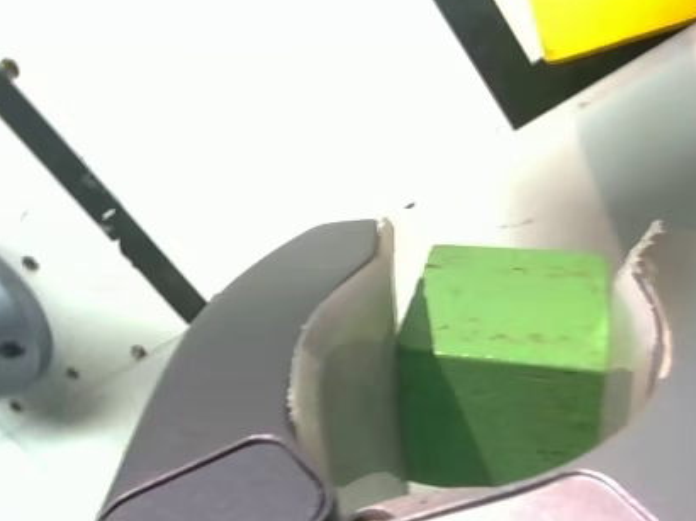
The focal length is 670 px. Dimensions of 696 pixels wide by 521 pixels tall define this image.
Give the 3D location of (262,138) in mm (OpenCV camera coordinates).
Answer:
(-35, -51, 282)

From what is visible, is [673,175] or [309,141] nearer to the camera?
[673,175]

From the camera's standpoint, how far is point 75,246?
1.106ft

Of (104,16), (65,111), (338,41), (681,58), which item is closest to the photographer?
(681,58)

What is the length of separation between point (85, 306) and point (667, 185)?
0.285m

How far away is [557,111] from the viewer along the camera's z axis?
24.3 centimetres

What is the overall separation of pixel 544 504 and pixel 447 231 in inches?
8.75

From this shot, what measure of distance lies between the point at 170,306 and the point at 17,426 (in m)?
0.162

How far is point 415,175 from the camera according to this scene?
0.270 m

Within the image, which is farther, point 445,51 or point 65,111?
point 65,111

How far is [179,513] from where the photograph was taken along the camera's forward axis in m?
0.069

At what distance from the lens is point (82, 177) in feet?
1.038

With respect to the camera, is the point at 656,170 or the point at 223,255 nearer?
the point at 656,170

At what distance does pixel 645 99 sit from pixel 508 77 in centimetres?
5.0

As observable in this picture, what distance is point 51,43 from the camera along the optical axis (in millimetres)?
289

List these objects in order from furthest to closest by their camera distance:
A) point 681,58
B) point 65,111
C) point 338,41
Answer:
point 65,111 > point 338,41 > point 681,58

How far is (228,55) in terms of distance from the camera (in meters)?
0.269

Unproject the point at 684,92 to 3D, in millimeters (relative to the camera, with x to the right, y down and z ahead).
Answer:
(119, -60, 228)

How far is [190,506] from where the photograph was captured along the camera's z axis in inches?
2.74

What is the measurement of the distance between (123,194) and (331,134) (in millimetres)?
107

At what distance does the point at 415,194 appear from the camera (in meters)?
0.274

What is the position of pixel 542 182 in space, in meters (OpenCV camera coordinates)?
(0.076, -0.031, 0.257)

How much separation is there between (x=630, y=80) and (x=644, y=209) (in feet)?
0.165
